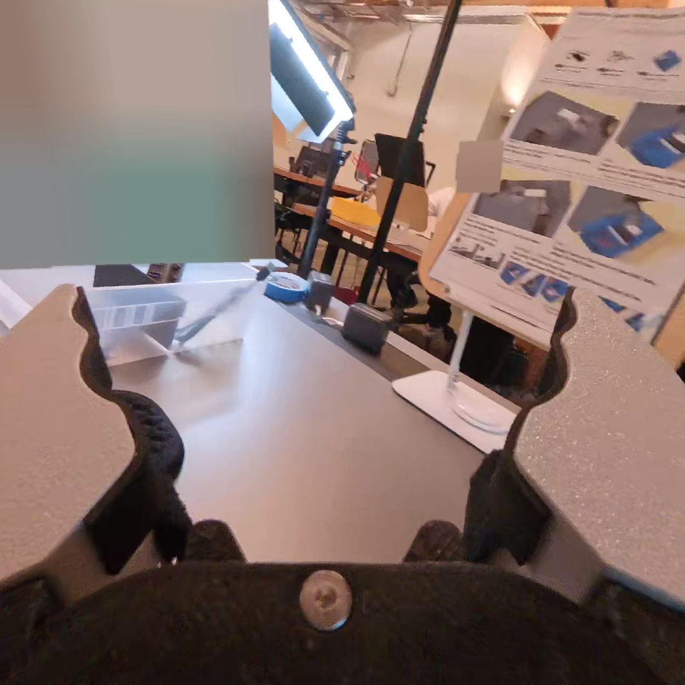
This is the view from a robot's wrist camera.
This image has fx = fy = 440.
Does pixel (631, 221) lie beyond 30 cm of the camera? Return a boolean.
True
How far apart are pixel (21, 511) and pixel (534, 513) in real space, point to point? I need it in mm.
approx 73 mm
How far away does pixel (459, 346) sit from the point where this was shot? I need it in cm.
About 68.9 cm.
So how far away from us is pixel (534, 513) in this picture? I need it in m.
Approximately 0.070 m.
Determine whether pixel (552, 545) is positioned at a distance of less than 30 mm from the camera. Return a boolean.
False
